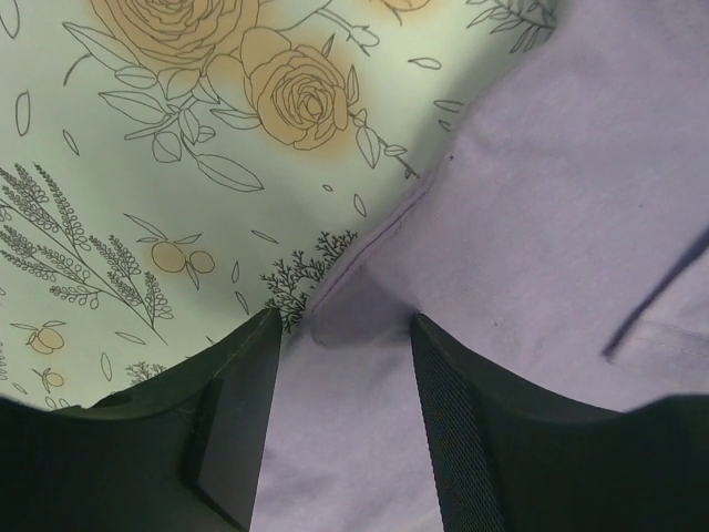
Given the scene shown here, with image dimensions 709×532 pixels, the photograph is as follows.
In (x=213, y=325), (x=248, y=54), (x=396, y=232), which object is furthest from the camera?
(x=213, y=325)

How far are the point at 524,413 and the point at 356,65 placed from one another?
95mm

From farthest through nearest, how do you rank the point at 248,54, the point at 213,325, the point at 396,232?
the point at 213,325
the point at 396,232
the point at 248,54

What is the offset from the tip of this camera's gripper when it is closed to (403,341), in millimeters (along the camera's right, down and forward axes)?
(22, 8, 6)

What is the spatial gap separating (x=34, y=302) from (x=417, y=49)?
15.1 cm

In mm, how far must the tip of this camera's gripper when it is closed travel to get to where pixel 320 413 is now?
45

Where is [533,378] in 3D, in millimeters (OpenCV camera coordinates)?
(70, 41, 162)

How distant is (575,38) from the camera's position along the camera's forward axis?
0.362 feet

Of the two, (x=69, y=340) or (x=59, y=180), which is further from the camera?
(x=69, y=340)

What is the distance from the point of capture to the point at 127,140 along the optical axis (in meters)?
0.125

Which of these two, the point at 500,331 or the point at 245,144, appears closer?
the point at 245,144

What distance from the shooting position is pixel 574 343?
0.506 feet

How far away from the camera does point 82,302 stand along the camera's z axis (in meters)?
0.151

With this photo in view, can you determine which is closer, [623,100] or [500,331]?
[623,100]

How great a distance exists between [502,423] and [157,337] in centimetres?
13.3

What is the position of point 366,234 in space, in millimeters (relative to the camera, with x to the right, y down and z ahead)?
(6, -11, 138)

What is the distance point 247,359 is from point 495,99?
3.70 inches

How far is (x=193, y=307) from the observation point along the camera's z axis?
15.2 cm

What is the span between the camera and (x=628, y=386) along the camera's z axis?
0.165 meters

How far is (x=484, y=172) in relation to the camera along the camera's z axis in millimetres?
127

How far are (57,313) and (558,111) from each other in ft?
0.576

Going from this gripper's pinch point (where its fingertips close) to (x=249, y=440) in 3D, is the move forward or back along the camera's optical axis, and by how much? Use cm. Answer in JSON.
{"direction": "back", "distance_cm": 4.3}

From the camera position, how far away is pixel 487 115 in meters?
0.118

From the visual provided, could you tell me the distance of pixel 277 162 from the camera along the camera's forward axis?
12.8 centimetres

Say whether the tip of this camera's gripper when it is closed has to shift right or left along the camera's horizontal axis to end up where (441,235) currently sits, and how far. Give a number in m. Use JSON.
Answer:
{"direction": "right", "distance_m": 0.031}

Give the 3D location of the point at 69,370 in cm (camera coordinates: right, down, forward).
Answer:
(-10.7, 3.9, 16.6)

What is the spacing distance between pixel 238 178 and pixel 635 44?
11.4 cm
